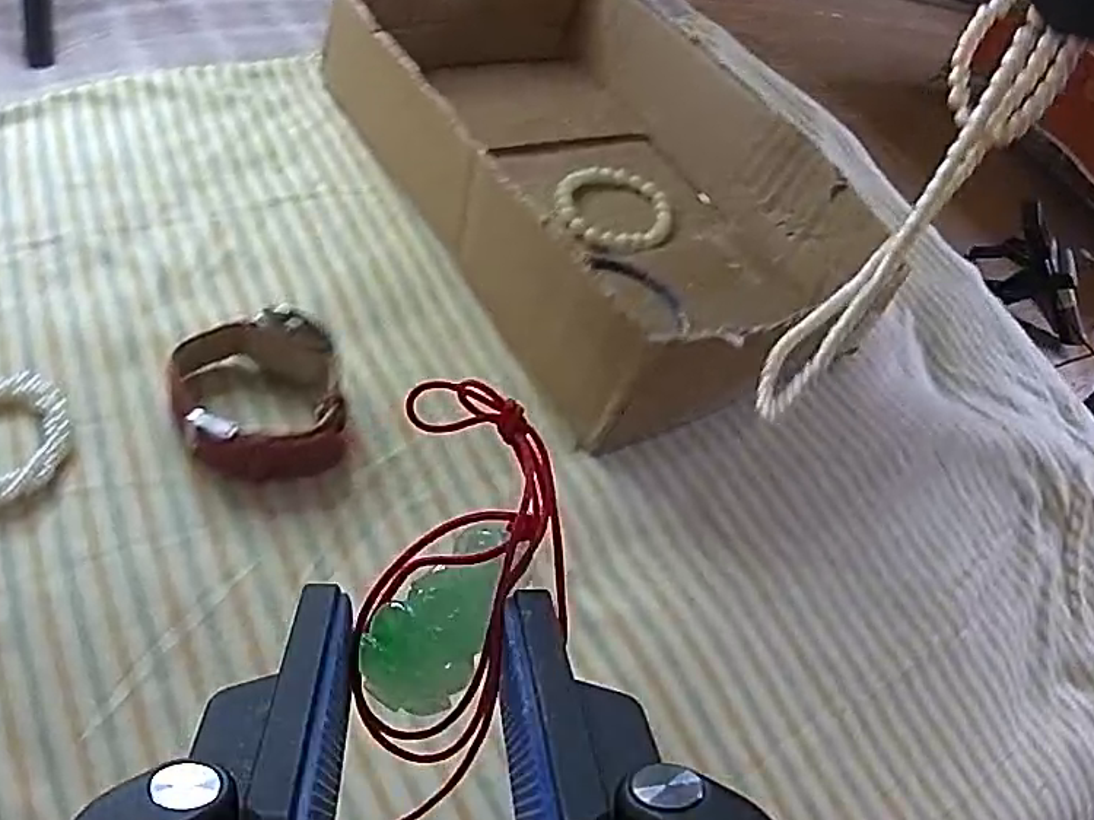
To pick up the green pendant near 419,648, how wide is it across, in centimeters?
1.5
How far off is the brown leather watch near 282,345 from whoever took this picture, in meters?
0.303
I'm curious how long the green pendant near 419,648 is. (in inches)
0.9
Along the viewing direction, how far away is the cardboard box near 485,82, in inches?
18.2
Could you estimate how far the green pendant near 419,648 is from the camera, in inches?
4.6
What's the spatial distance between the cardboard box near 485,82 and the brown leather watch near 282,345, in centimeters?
23.2
